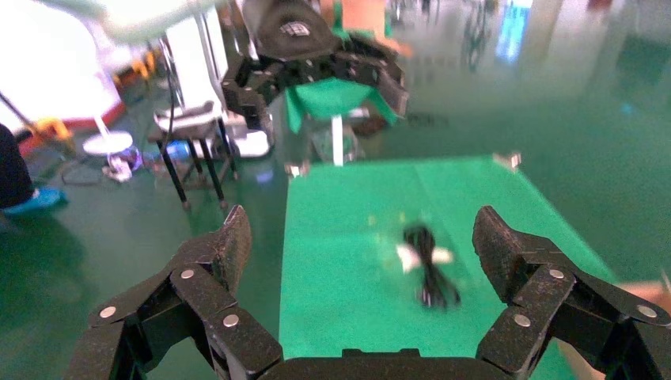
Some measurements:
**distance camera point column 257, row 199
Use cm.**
about 204.7 cm

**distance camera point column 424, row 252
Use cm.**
about 65.8 cm

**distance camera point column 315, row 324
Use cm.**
about 55.1 cm

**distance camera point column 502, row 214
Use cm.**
about 75.5 cm

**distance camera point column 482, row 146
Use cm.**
about 258.1 cm

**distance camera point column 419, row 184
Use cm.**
about 85.2 cm

